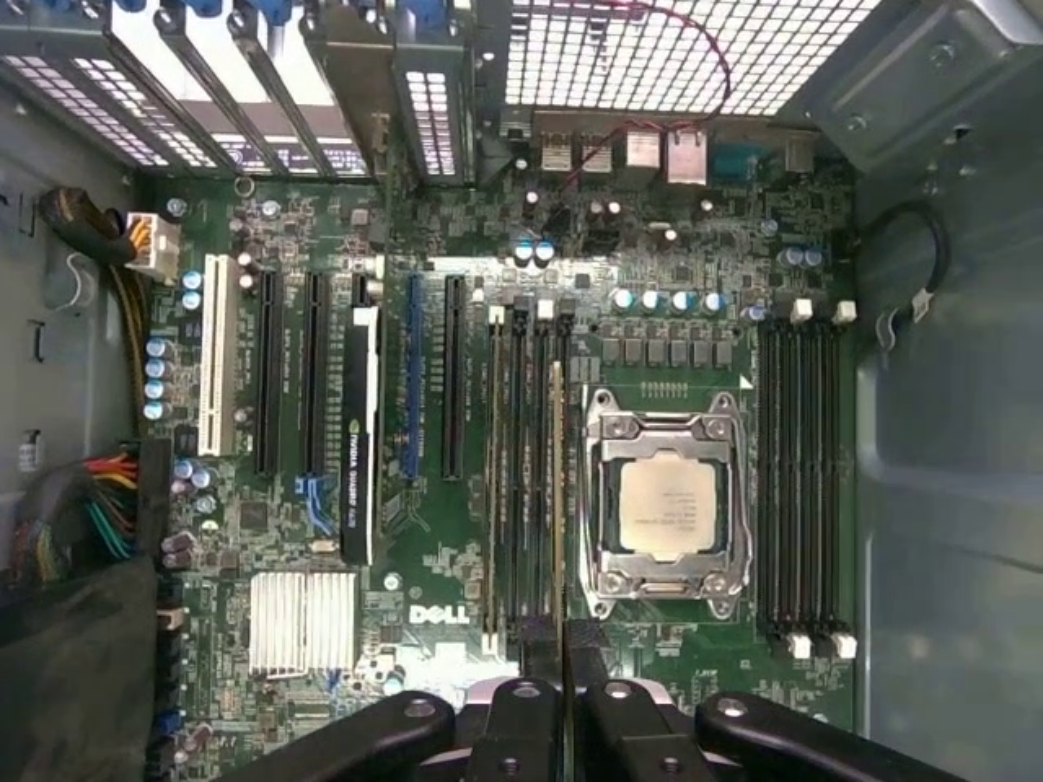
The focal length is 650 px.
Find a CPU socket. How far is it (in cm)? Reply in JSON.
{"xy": [664, 514], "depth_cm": 28.6}
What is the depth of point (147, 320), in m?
0.281
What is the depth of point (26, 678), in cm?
18.8
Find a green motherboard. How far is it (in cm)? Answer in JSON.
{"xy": [530, 300], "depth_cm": 28.2}
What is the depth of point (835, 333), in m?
0.294
